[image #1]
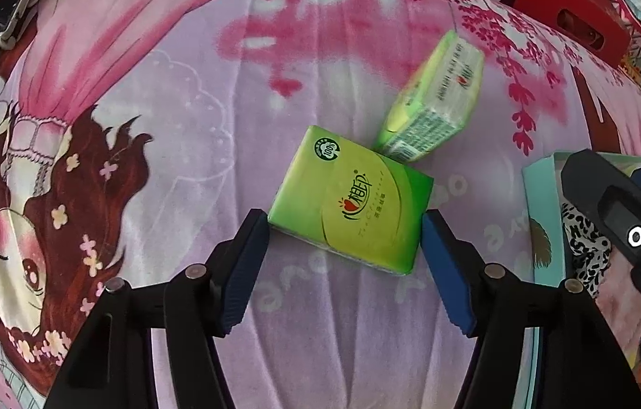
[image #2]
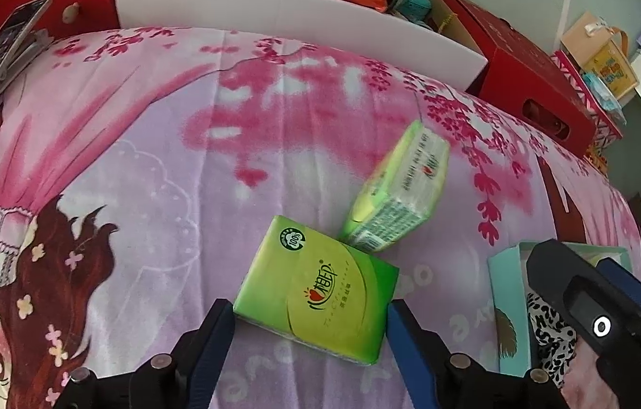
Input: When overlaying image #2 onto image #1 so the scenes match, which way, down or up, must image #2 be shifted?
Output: Up
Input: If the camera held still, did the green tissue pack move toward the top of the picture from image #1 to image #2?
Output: No
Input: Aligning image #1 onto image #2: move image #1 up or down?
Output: Down
